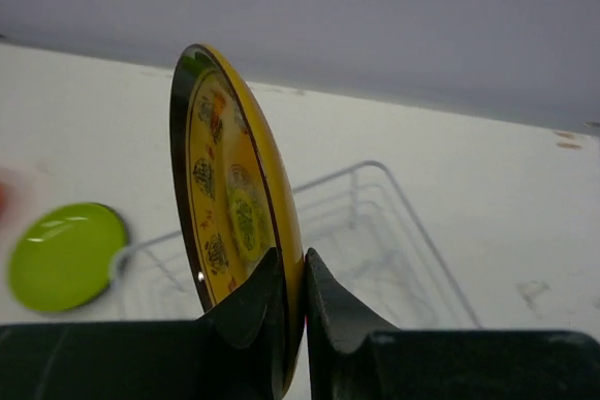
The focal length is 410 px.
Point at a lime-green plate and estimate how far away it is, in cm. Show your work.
Position in the image: (60, 256)
Opposite edges: (40, 310), (91, 203)
Size in the image = sqrt((91 - 40)^2 + (310 - 203)^2) = 119 px
Actual size ≈ 14.9 cm
Distance = focal length * actual size / size in the image = 410 * 14.9 / 119 = 51.3 cm
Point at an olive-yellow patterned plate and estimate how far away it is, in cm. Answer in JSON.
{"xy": [234, 202], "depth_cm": 20.4}
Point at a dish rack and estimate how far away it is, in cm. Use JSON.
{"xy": [358, 219], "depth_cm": 53.8}
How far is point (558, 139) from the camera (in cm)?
57.7
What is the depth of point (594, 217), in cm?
51.4
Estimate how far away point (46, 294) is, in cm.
49.9
